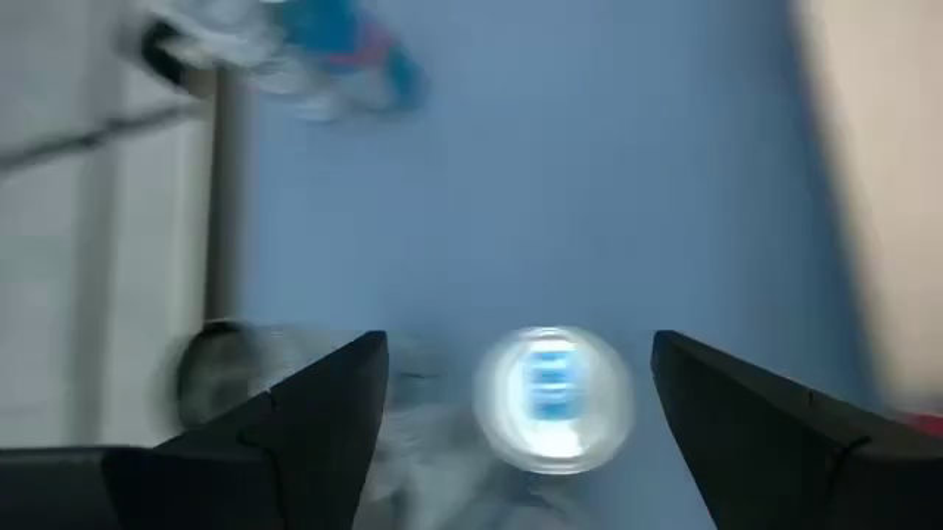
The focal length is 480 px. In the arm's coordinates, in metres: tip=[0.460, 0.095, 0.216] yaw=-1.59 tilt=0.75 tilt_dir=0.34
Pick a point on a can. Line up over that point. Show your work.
Can: at (553, 399)
Where the gripper would land: (563, 381)
Gap right in the picture ≈ -0.004 m
Gap up in the picture ≈ -0.006 m
Picture right, in the arm's axes = (cos(yaw), sin(yaw)) = (cos(-1.59), sin(-1.59)) = (-0.019, -1.000)
Picture up, in the arm's axes = (-sin(yaw), cos(yaw)) = (1.000, -0.019)
Move = gap right × picture right + gap up × picture up = -0.004 × (-0.019, -1.000) + (-0.006) × (1.000, -0.019) = (-0.006, 0.004) m
Goal = tip + move = (0.460, 0.095) + (-0.006, 0.004) = (0.454, 0.099) m
Length of the move = √((-0.006)² + 0.004²) = 0.007 m
Already lined up (within 0.02 m)? 0.007 < 0.02, so yes
